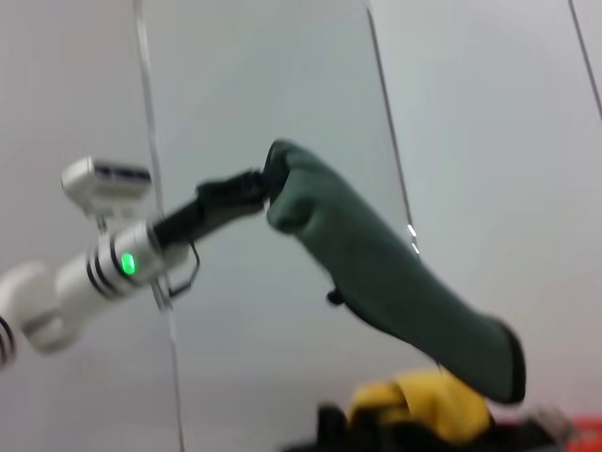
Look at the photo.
What depth does the camera see point x=488, y=230 at?
A. 0.485 m B. 0.802 m C. 1.326 m D. 0.293 m

B. 0.802 m

Give the depth of point x=33, y=264 relative to the camera.
A. 1.418 m B. 2.654 m C. 4.967 m D. 0.758 m

D. 0.758 m

Which sits in front relative to the camera, point x=587, y=93 or point x=221, y=373?
A. point x=221, y=373 B. point x=587, y=93

B. point x=587, y=93

In terms of depth, which comes first from the camera: point x=404, y=147 or point x=188, y=298?
A. point x=188, y=298 B. point x=404, y=147

A. point x=188, y=298

Tell me the distance from the viewpoint to point x=107, y=17.
A. 0.875 m B. 1.839 m

A. 0.875 m

distance point x=404, y=147 and point x=587, y=93
A. 0.349 m B. 0.246 m C. 0.493 m D. 0.174 m

A. 0.349 m

Determine the distance from point x=488, y=230 to point x=107, y=17.
A. 0.357 m B. 0.649 m

B. 0.649 m

